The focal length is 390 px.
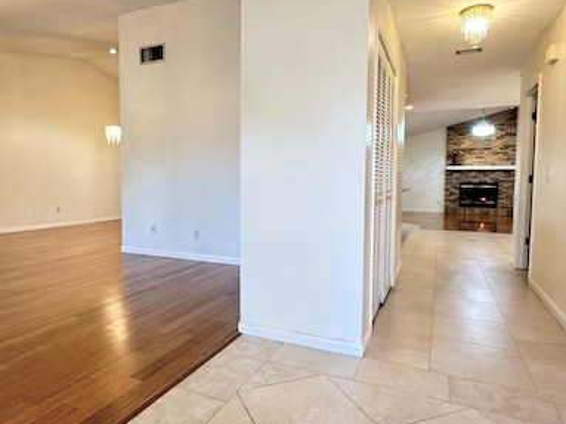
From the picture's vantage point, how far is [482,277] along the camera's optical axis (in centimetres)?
459

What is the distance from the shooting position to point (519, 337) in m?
2.89

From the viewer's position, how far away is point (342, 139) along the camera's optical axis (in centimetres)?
241

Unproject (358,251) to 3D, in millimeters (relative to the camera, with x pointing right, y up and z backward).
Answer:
(452, -241, -2442)

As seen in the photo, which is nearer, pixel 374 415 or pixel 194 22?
pixel 374 415

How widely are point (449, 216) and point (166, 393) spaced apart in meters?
10.9

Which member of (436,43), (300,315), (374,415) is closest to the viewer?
(374,415)

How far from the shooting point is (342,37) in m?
2.36

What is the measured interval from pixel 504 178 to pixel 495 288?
31.7ft

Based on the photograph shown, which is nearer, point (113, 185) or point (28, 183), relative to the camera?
point (28, 183)

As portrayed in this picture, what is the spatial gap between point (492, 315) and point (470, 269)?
1.71 m

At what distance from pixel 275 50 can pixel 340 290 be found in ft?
5.21

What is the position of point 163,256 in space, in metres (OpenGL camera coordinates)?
(-1.66, -0.61, -5.34)

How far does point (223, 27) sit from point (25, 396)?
4.34m

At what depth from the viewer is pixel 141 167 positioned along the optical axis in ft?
17.8

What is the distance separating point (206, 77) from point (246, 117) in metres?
2.64

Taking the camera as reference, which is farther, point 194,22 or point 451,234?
point 451,234

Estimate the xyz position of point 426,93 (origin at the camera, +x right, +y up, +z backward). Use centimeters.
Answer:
(250, 209, -703)

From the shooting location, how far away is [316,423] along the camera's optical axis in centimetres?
182

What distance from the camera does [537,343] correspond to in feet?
9.16

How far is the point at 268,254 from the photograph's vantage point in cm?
270

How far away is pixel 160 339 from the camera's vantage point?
8.67 ft

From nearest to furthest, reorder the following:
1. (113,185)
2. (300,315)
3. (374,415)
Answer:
(374,415) < (300,315) < (113,185)
